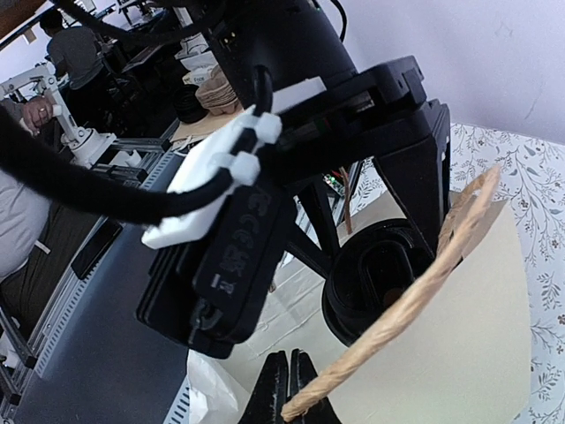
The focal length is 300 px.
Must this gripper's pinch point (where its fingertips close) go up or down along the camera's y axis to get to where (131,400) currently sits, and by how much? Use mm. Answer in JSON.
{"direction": "down", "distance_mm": 257}

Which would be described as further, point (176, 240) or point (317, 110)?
point (317, 110)

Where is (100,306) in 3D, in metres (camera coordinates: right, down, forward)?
(-0.369, 0.195, 0.506)

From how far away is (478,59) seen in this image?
0.475 m

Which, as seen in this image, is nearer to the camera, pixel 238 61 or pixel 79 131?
pixel 238 61

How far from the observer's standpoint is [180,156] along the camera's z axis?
719 mm

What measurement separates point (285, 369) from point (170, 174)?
67.7cm

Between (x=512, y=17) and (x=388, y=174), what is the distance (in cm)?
59.0

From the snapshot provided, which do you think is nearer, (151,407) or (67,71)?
(151,407)

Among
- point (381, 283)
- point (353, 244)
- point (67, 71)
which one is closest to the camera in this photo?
point (381, 283)

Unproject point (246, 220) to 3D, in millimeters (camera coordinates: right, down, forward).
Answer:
(-9, 3, 76)

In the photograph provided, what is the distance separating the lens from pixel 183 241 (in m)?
0.068

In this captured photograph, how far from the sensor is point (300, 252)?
16.2cm

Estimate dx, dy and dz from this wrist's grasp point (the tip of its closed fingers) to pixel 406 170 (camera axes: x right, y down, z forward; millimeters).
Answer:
(41, -66, 3)

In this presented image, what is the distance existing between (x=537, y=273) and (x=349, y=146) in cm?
44.5

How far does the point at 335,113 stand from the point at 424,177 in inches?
1.48

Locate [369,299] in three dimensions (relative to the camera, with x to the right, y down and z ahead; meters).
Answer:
(0.044, 0.047, 0.147)

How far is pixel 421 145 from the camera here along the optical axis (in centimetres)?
8.8

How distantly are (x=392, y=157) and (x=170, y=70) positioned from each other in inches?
131.51

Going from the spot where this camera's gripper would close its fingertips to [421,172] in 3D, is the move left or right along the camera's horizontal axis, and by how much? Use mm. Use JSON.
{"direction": "right", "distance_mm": 46}

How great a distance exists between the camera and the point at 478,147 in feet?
1.649

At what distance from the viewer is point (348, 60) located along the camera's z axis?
0.374ft

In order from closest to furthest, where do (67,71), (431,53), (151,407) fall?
(151,407), (431,53), (67,71)

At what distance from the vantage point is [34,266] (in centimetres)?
64.9

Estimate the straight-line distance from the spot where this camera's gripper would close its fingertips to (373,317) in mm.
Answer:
59

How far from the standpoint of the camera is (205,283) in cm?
6.5

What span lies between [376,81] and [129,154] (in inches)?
33.61
